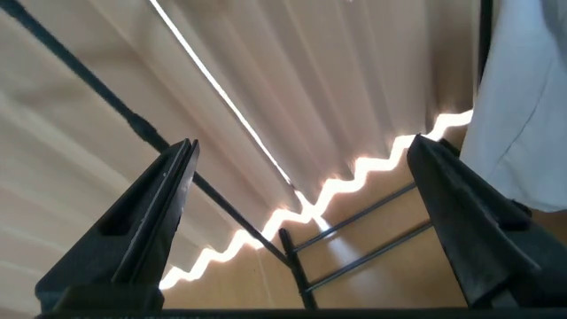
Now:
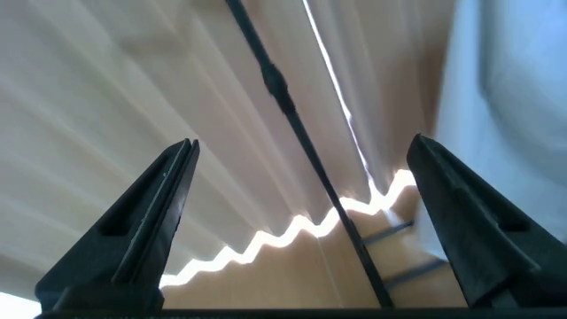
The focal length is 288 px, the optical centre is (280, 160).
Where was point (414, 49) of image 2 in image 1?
[299, 76]
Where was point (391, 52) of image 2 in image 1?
[279, 80]
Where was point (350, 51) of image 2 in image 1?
[241, 83]
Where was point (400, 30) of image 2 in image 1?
[282, 62]
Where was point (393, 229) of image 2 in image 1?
[321, 234]
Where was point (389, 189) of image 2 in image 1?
[313, 197]
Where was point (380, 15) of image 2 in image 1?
[260, 50]
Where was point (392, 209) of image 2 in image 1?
[320, 216]
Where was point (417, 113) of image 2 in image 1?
[320, 130]
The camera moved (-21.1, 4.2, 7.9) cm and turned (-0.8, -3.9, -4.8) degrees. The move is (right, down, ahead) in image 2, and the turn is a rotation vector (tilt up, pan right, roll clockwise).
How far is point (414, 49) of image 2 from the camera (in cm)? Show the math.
Same point in image 1: (299, 76)
Lens distortion: small
Corrected for the turn = (299, 76) rotated by (0.8, 3.9, 4.8) degrees = (326, 74)
Shift in x = 326 − 414 = -88 px
Pixels from centre = 326 − 280 = 46 px
Depth = (focal length × move right − pixels from centre × move ahead) / shift = (288 × (-21.1) − 46 × 7.9) / (-88) = (-6076.8 − 363.4) / (-88) = -6440.2 / (-88) = 73.2 cm
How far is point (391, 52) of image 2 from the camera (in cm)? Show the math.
Same point in image 1: (279, 80)
Lens distortion: small
Corrected for the turn = (279, 80) rotated by (0.8, 3.9, 4.8) degrees = (306, 76)
Shift in x = 306 − 391 = -85 px
Pixels from centre = 306 − 280 = 26 px
Depth = (focal length × move right − pixels from centre × move ahead) / shift = (288 × (-21.1) − 26 × 7.9) / (-85) = (-6076.8 − 205.4) / (-85) = -6282.2 / (-85) = 73.9 cm
